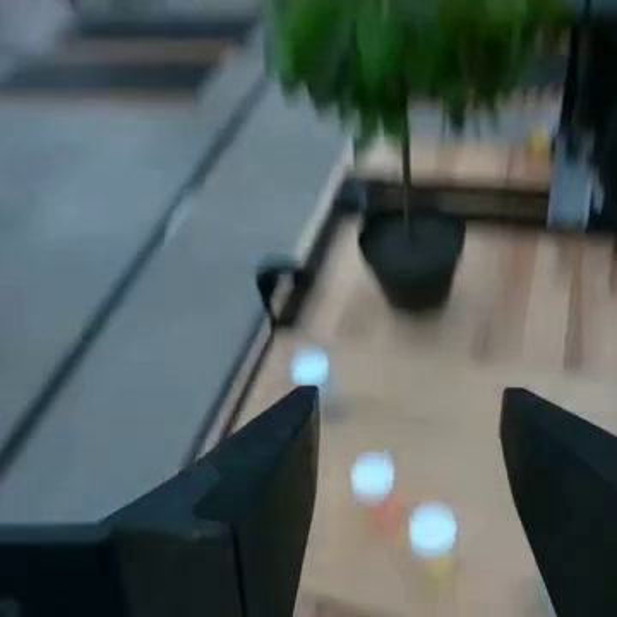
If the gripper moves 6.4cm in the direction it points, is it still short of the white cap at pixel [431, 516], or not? Yes.
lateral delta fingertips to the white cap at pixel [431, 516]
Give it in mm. right 29
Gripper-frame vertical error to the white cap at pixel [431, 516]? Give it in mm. down 160
